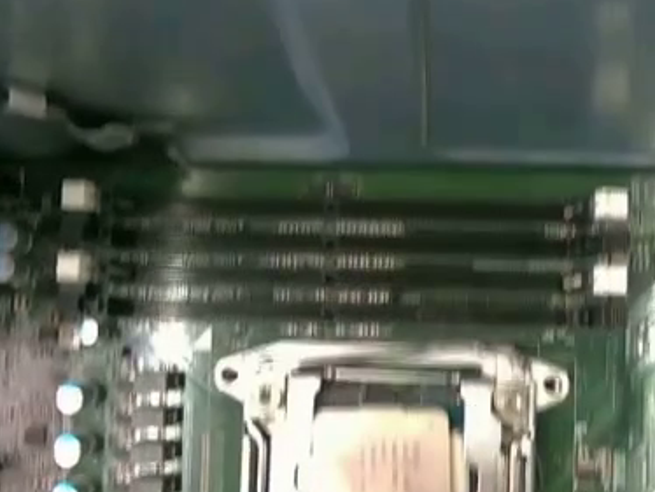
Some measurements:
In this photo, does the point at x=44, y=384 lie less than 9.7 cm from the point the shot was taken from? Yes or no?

No

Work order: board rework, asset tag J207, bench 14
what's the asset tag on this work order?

J207

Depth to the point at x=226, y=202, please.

Approximately 21.5 cm

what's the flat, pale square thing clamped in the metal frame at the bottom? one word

CPU

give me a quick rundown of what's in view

A blurry close view of the inside of a computer, with a green circuit board. Long dark slots with white clips at their ends run across the middle, and a processor sits in a metal bracket below them. A smooth grey-blue surface fills the top, and there are small round capacitors on the left.

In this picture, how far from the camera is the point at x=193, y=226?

Approximately 21.5 cm

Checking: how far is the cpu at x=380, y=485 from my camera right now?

Approximately 18.8 cm

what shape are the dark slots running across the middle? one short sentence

They are long, thin, straight bars.

